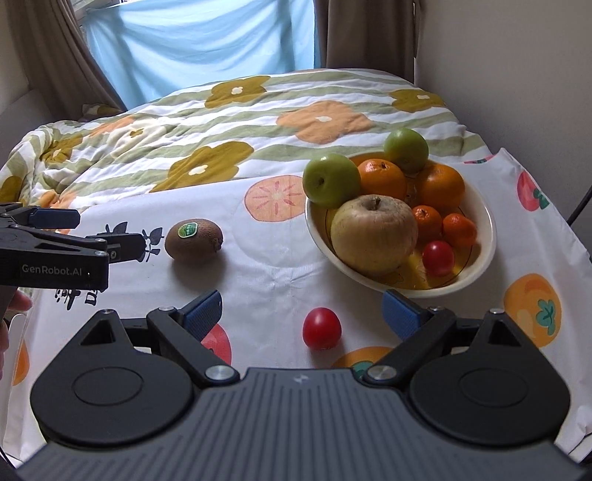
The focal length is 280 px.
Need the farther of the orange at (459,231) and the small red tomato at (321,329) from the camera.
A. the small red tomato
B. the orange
B.
